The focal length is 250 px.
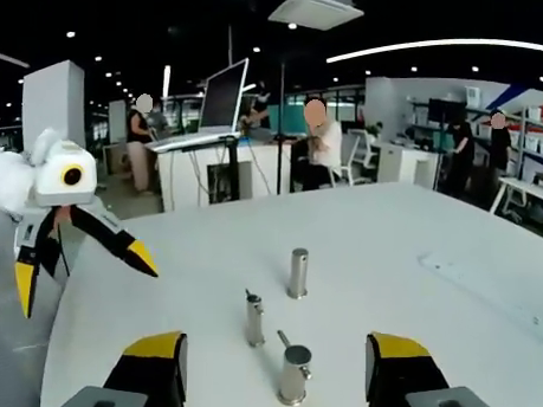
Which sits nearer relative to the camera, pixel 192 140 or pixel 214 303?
pixel 214 303

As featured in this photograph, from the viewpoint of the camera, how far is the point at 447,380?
0.516 feet

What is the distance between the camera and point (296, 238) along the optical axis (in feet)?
1.54

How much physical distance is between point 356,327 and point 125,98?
231.21 inches

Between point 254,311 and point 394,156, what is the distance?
137.19 inches

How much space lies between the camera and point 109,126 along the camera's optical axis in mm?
4406

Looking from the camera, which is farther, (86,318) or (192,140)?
(192,140)

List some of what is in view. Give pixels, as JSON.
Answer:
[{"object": "white power strip", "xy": [485, 291]}]

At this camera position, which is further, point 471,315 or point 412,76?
point 412,76

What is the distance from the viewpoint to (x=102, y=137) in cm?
429.2

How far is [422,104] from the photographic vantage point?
14.650ft

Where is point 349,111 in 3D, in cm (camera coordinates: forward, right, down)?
(550.1, 183.9, -218.6)

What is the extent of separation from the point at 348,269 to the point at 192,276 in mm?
235

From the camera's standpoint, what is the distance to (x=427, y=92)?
4.37m

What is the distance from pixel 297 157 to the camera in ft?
8.35

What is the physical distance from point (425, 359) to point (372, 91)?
6.21 metres

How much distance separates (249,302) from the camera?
20.9 cm

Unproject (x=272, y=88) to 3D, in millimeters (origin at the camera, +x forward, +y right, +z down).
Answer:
(2144, 18, -1059)
